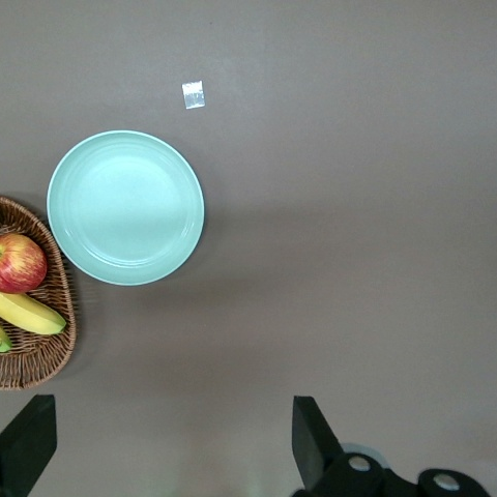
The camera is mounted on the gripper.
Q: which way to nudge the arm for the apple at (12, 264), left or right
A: Going by the photo, left.
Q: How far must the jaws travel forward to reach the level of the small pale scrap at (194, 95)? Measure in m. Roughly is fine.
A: 0.35 m more.
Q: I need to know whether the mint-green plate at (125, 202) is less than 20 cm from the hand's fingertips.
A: no
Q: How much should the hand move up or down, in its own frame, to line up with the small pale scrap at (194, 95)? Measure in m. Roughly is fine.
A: You'd move 0.23 m up.
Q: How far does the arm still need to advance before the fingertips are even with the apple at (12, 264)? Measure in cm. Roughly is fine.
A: Approx. 32 cm.
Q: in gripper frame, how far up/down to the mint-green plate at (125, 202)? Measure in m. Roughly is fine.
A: It's 0.10 m up.
